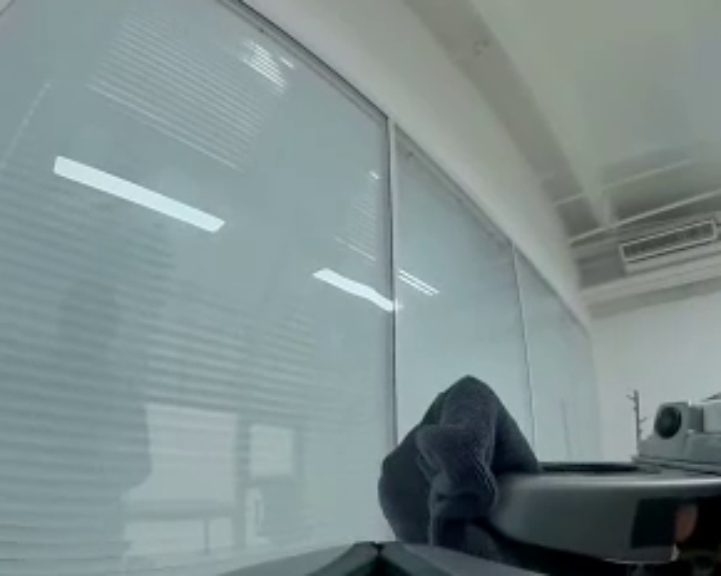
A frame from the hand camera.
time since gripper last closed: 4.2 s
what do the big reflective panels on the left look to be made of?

Glass, by the look of it

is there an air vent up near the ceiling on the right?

Yes, there's a vent up there on the right.

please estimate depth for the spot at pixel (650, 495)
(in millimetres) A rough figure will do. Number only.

103

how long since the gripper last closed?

4.2 s

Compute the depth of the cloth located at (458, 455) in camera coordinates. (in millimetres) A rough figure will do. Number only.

121

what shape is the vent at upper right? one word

Rectangular

